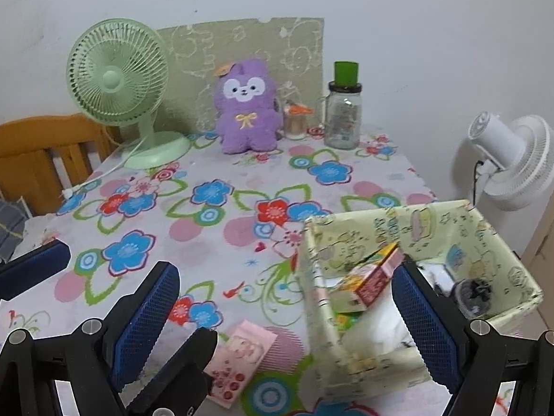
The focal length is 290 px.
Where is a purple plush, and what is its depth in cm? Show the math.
Position in the image: (247, 108)
Endpoints: (218, 108), (276, 103)
Size in pixels = sqrt((276 - 218)^2 + (108 - 103)^2) = 58 px
True size ≈ 12.7 cm
Depth = focal length * true size / size in pixels = 290 * 12.7 / 58 = 63.5 cm
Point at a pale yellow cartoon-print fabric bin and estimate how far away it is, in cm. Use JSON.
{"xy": [392, 224], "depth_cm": 28.4}
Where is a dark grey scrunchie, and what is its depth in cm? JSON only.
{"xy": [473, 293], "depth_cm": 22.3}
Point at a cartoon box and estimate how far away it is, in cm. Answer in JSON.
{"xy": [375, 279], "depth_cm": 23.1}
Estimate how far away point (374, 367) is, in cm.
14.6
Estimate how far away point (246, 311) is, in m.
0.295
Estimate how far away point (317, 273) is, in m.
0.216
